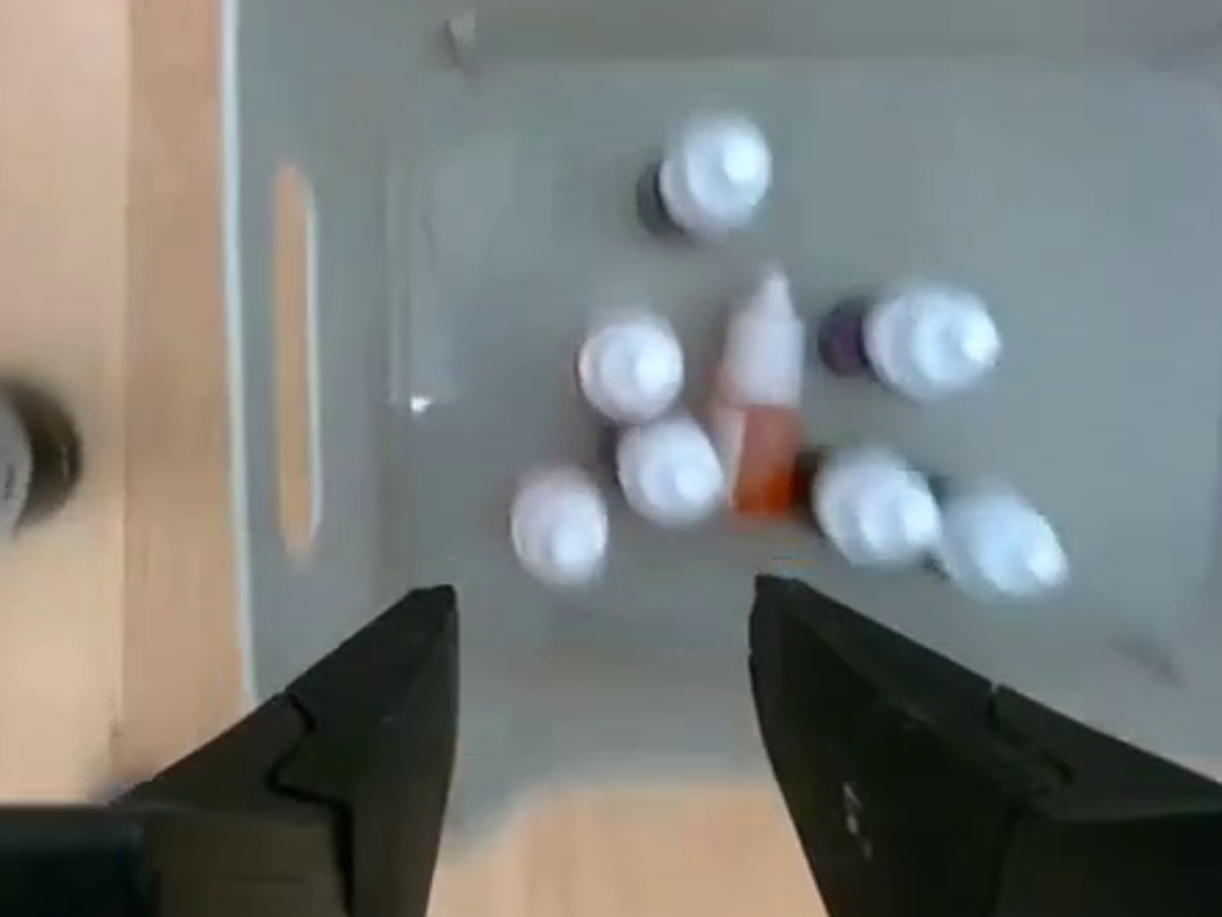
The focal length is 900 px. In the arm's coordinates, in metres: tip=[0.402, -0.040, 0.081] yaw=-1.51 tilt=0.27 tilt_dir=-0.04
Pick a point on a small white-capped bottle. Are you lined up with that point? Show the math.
Small white-capped bottle: pixel (669, 466)
Where the gripper would land: (558, 518)
Gap right in the image ≈ 0.018 m
Gap up in the image ≈ 0.012 m
Image right, in the arm's axes = (cos(yaw), sin(yaw)) = (cos(-1.51), sin(-1.51)) = (0.061, -0.998)
Image up, in the arm's axes = (-sin(yaw), cos(yaw)) = (0.998, 0.061)
Move = gap right · image right + gap up · image up = 0.018 · (0.061, -0.998) + 0.012 · (0.998, 0.061) = (0.013, -0.017) m
Goal = tip + move = (0.402, -0.040) + (0.013, -0.017) = (0.415, -0.057) m
Length of the move = √(0.013² + (-0.017)²) = 0.021 m
Lined up (within 0.02 m)? 0.021 ≥ 0.02, so no
